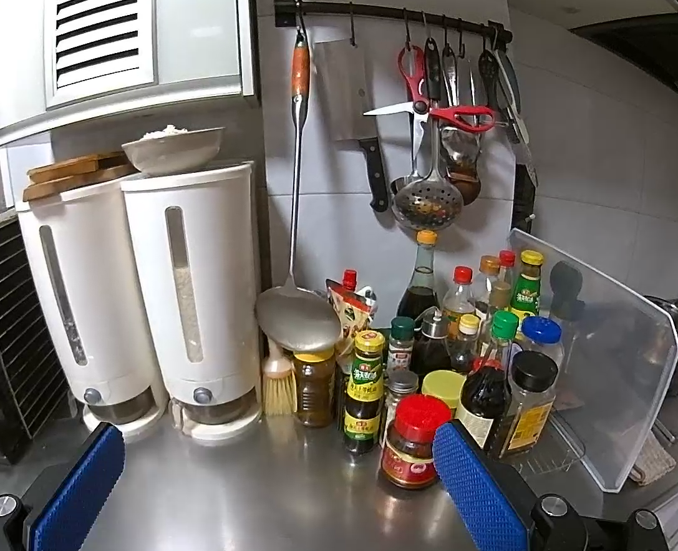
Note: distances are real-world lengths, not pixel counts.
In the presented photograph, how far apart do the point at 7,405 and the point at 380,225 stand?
0.674 metres

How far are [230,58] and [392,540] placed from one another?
63.5 centimetres

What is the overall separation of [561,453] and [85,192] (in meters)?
0.766

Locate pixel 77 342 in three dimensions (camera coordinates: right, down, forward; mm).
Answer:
(-348, 83, 425)

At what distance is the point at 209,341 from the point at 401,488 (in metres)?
0.321

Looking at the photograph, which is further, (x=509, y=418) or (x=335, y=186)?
(x=335, y=186)

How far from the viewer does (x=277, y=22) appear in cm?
49.3

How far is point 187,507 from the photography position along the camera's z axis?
1.292 ft

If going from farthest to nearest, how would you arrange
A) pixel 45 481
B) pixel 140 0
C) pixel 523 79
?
pixel 523 79, pixel 140 0, pixel 45 481

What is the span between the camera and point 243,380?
517 mm

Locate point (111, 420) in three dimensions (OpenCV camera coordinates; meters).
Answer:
(-0.358, 0.227, 0.502)

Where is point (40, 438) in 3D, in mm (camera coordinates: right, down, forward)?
(-493, 265, 455)

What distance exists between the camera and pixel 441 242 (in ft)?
2.170

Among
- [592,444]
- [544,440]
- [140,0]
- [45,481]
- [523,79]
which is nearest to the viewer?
[45,481]

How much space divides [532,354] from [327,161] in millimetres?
404

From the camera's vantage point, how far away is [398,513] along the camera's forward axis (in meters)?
0.411

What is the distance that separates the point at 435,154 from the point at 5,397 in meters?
0.754

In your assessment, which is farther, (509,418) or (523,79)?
(523,79)

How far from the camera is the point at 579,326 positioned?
517 mm

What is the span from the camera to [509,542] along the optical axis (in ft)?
0.208

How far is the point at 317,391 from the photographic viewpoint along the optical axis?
21.31 inches

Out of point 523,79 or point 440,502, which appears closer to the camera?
point 440,502

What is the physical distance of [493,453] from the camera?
44.0 cm
